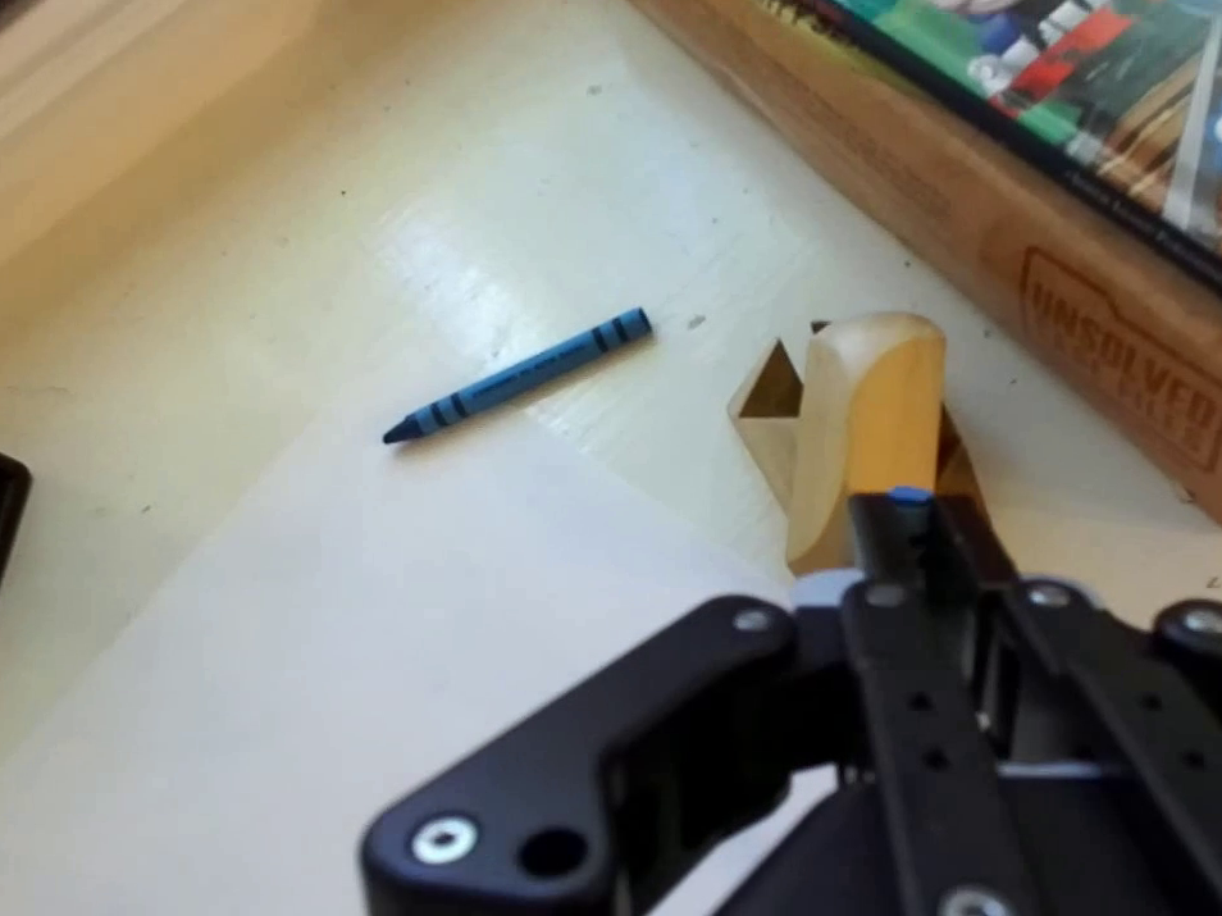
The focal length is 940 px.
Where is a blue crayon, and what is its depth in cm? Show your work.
Position in the image: (625, 328)
Endpoints: (384, 442), (648, 318)
Size in pixels = √((648 - 384)² + (442 - 318)²) = 292 px
True size ≈ 8.5 cm
Distance from the camera = focal length · true size / size in pixels = 940 · 8.5 / 292 = 27.4 cm
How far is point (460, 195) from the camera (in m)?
0.318
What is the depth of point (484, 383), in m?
0.273
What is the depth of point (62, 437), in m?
0.313
